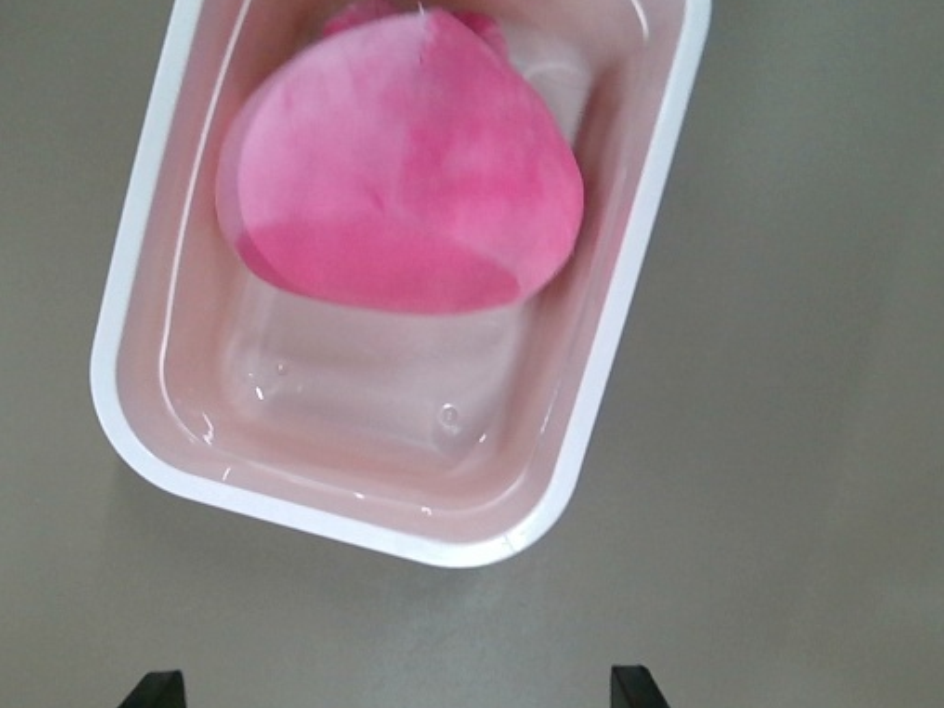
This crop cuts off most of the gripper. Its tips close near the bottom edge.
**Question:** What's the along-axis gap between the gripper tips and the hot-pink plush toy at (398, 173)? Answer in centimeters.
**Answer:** 17.9 centimeters.

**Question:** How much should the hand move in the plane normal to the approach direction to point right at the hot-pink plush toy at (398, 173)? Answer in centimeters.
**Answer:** Left 0.9 centimeters, up 15.1 centimeters.

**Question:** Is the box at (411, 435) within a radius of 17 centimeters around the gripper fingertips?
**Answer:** no

